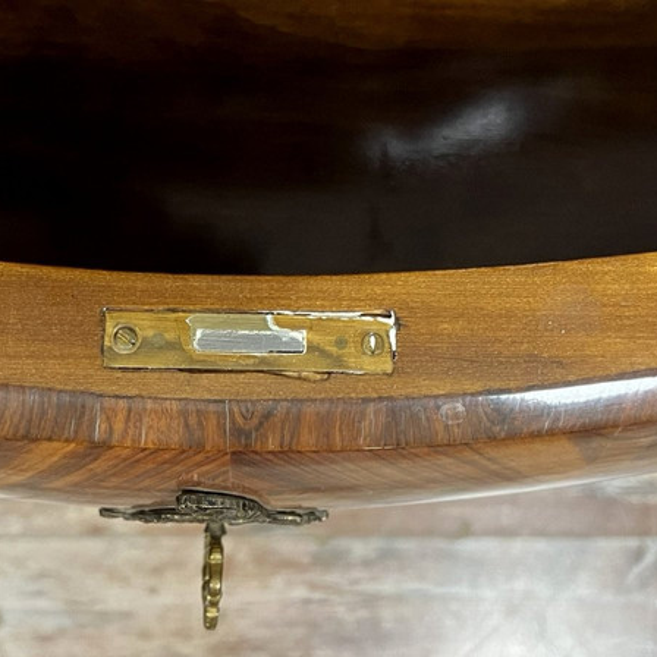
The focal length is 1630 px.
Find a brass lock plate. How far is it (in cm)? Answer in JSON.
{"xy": [250, 340], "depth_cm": 39.2}
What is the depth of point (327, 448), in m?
0.391
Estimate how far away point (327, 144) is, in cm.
56.3
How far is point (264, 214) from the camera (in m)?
0.555
